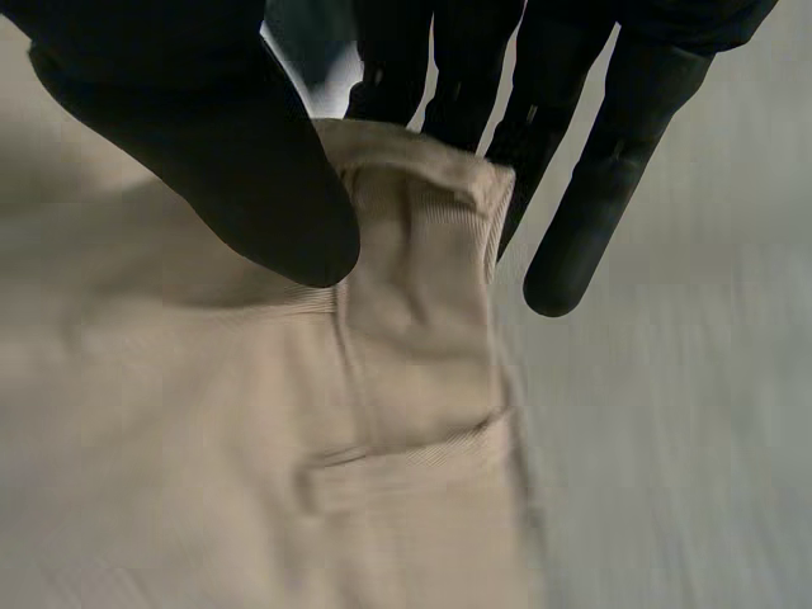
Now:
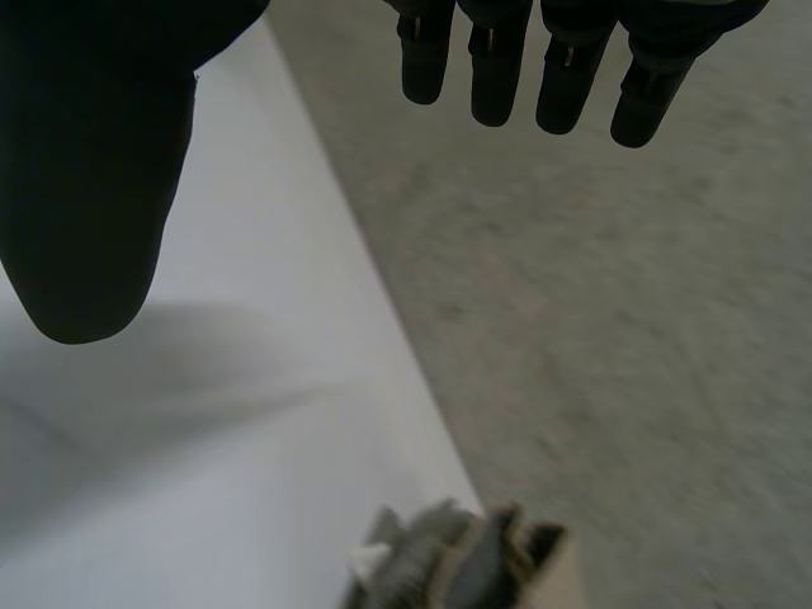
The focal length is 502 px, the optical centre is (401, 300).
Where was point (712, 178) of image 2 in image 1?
[767, 430]
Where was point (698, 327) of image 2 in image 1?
[715, 586]
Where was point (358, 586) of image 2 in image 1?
out of view
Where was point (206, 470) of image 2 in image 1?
out of view
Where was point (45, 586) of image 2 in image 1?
out of view
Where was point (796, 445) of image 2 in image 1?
out of view
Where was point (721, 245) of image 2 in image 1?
[761, 505]
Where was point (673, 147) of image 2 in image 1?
[733, 383]
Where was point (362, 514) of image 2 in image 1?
out of view
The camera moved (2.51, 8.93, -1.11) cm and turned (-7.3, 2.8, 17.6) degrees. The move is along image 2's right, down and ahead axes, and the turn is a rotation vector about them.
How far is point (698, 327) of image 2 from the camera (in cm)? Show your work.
Match in image 1: (715, 586)
Lens distortion: small
Corrected for the turn = (715, 586) rotated by (7.3, -2.8, -17.6) degrees = (724, 407)
Shift in y = 407 - 327 = 80 px
Pixels from centre = 407 - 300 = 107 px
Depth = (focal length * move down - pixels from centre * move ahead) / shift = (502 * 8.93 - 107 * (-1.11)) / 80 = (4482.86 - (-118.77)) / 80 = 4601.63 / 80 = 57.5 cm
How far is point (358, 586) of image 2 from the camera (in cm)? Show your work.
Match in image 1: out of view, so can't triangulate
Depth by eye ≈ 31.9 cm
